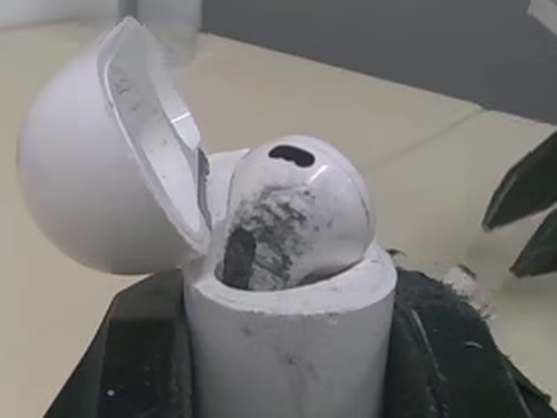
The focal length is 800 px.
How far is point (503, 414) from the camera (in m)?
0.07
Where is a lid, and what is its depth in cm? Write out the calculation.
Position in the image: (112, 162)
Opposite edges: (66, 66), (160, 270)
Apparent size = sqrt((160 - 66)^2 + (270 - 66)^2) = 225 px
Actual size: about 2.2 cm
Depth = focal length * actual size / apparent size = 800 * 2.2 / 225 = 7.8 cm
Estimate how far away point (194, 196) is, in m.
0.08
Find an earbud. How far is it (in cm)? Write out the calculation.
Position in the image: (299, 213)
Opposite edges: (296, 138), (296, 285)
Apparent size = 285 - 138 = 147 px
Actual size: about 1.4 cm
Depth = focal length * actual size / apparent size = 800 * 1.4 / 147 = 7.6 cm
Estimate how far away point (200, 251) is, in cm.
7.5
